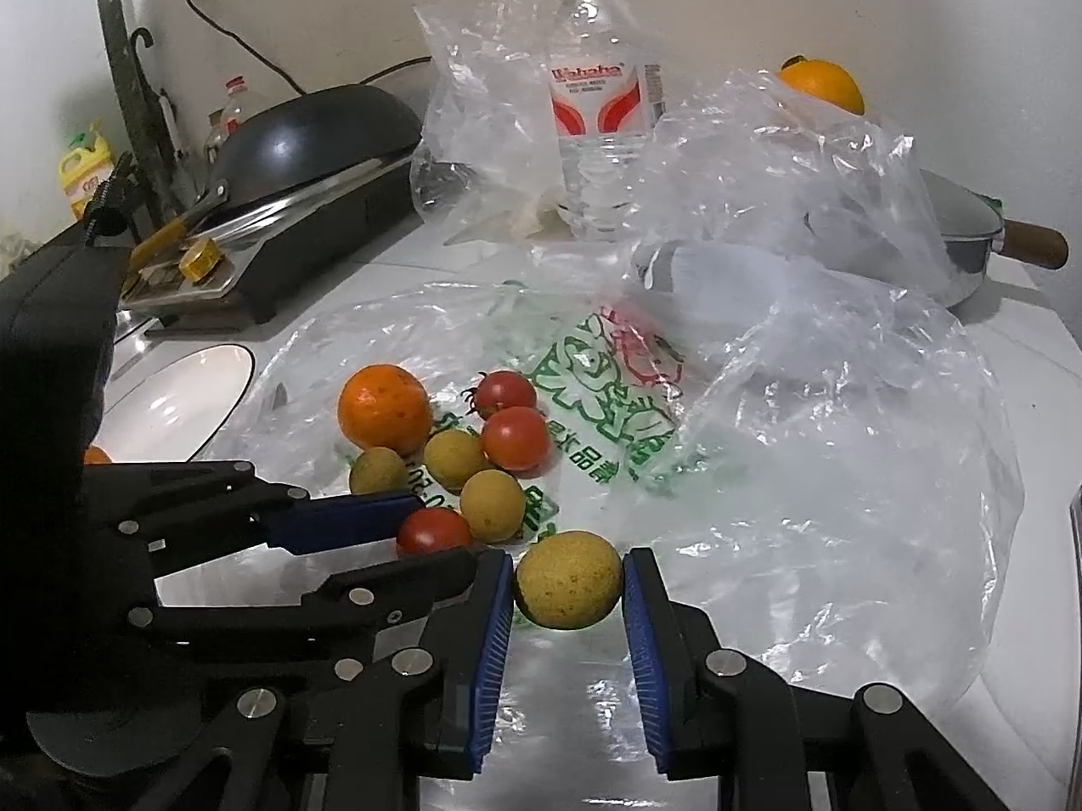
the round yellow-brown fruit at pixel (566, 573) width estimate - 2.4 cm
camera-to-white plate distance - 31.3 cm
distance camera to the round yellow-brown fruit at pixel (566, 573) - 11.0 cm
